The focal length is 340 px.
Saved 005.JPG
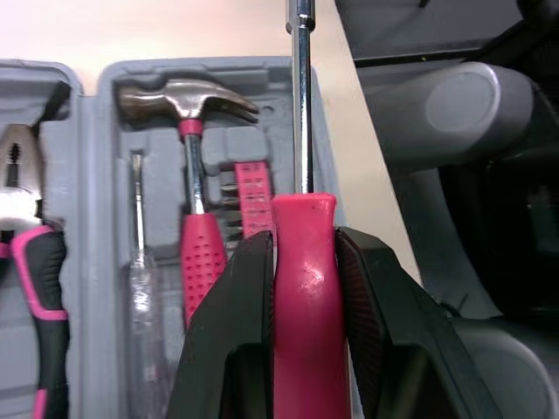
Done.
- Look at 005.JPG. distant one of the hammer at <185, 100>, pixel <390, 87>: pixel <390, 87>
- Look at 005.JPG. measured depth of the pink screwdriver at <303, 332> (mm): 83
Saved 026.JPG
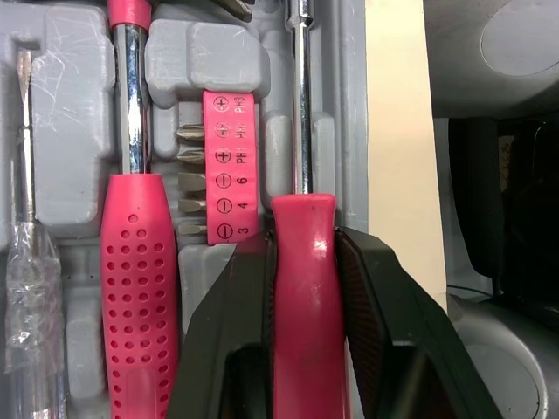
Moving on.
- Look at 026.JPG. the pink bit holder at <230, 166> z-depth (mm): 109
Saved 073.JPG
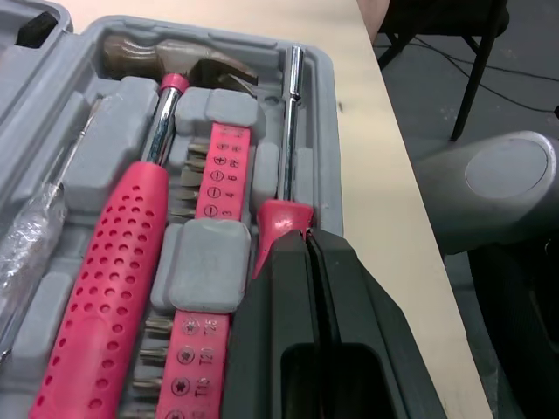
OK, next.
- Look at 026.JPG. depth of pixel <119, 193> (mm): 105
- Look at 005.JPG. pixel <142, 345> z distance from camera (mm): 159
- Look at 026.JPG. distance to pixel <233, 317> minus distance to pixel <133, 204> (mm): -42
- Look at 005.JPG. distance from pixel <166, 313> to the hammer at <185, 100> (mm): 113
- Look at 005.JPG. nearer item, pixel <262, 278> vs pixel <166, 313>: pixel <262, 278>
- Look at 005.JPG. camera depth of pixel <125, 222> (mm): 170
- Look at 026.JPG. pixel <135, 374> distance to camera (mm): 106
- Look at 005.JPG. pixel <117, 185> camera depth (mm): 174
